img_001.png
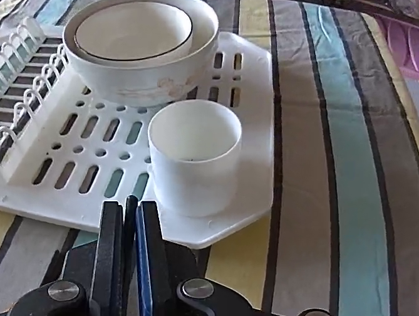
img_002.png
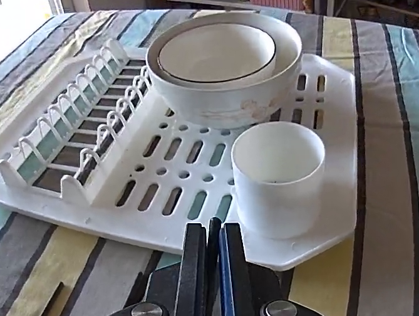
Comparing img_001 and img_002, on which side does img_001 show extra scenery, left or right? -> right
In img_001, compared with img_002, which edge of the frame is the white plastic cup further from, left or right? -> right
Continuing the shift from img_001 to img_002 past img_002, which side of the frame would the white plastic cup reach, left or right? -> right
